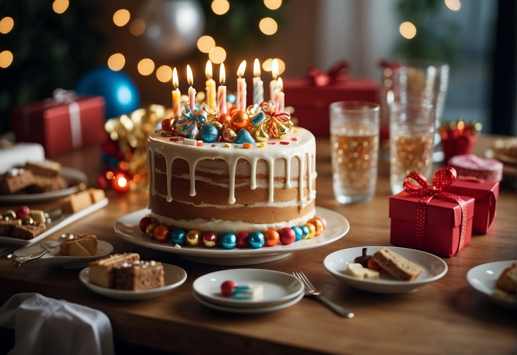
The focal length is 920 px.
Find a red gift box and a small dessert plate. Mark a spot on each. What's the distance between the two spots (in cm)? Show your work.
Red gift box: at (322, 97), depth ≈ 178.1 cm
Small dessert plate: at (385, 279), depth ≈ 106.1 cm
Gap across the image ≈ 27.4 cm
Depth gap = 178.1 - 106.1 = 72.0 cm
Straight-line distance = √(gap across the image² + depth gap²) = √(27.4² + 72.0²) = 77.0 cm
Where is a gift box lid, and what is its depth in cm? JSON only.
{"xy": [434, 209], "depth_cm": 115.0}
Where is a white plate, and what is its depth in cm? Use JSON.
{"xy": [232, 254], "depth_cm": 108.8}
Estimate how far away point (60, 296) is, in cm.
106.7
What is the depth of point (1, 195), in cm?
138.5
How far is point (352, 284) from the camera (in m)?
1.040
